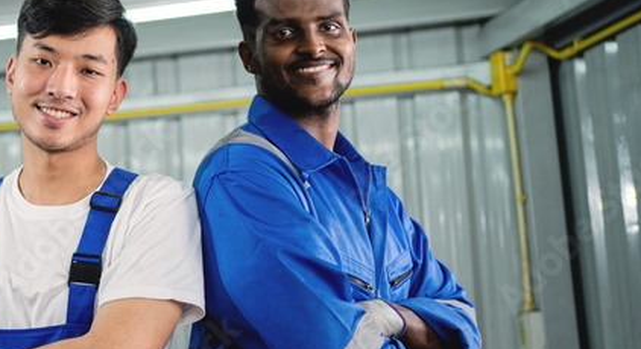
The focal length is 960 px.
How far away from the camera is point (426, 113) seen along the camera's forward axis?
6136 millimetres

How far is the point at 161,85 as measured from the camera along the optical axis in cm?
640

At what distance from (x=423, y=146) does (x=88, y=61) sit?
424 cm

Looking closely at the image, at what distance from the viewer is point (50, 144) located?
78.5 inches

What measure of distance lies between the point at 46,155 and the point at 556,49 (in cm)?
444

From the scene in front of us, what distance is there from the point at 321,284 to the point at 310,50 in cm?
65

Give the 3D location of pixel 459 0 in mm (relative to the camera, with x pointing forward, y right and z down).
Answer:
(5903, 842, -1067)

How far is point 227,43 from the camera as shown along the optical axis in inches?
242

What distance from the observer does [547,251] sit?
591 centimetres

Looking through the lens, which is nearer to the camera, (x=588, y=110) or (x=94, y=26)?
(x=94, y=26)

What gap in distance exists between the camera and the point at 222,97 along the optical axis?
242 inches

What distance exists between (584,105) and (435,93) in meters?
0.90

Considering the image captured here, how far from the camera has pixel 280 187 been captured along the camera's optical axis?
2.15 meters

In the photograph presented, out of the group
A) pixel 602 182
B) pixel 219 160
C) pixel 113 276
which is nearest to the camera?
pixel 113 276

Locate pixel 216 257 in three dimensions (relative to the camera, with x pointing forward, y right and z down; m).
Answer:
(2.05, -0.22, 0.18)

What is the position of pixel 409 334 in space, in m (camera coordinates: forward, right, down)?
(2.26, 0.20, 0.37)

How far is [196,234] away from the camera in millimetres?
2017

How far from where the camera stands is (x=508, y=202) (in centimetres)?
606

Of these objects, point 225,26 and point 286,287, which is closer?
point 286,287

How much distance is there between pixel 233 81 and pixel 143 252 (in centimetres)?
452

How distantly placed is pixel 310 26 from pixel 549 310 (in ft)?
12.8

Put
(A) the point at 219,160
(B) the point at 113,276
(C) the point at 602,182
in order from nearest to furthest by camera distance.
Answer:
(B) the point at 113,276, (A) the point at 219,160, (C) the point at 602,182

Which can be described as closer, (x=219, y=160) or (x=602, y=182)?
(x=219, y=160)
